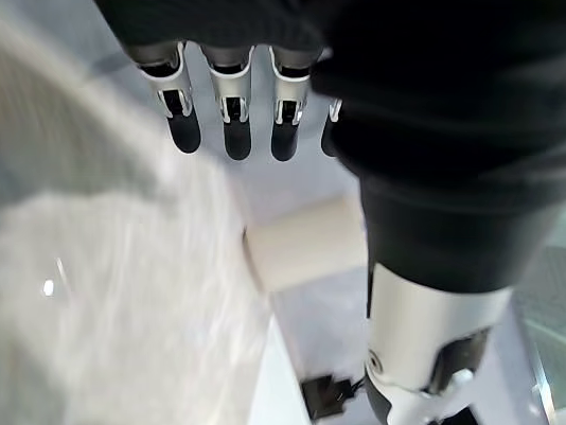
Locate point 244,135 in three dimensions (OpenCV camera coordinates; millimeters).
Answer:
(-22, -43, 185)

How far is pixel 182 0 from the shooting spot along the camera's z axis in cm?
6.5

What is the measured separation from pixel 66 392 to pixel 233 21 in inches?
4.88

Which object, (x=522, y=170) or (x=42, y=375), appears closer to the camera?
(x=522, y=170)

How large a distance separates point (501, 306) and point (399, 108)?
4.9 cm

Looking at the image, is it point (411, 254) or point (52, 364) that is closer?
point (411, 254)

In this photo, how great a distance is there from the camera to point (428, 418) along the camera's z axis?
92 mm

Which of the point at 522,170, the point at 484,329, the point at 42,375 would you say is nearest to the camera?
the point at 522,170

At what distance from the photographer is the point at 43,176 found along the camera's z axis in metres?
0.13

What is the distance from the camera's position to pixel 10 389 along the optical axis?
92mm

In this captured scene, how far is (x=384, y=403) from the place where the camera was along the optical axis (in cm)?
9.3

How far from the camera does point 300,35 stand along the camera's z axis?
69mm

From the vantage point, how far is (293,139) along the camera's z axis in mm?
175

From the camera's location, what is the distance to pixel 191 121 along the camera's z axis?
16.9cm

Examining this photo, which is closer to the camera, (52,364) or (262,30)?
(262,30)

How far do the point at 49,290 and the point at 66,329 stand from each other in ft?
0.05

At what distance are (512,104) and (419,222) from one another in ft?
0.07

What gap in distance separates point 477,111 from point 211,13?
0.169 feet

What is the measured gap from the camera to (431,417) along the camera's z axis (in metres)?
0.09

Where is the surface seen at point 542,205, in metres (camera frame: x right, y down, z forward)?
(0.042, -0.001, 0.054)

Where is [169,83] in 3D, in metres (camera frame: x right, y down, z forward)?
(-0.046, -0.053, 0.137)

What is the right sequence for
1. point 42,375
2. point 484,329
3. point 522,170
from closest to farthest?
1. point 522,170
2. point 484,329
3. point 42,375

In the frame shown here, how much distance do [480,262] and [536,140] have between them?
0.02 meters
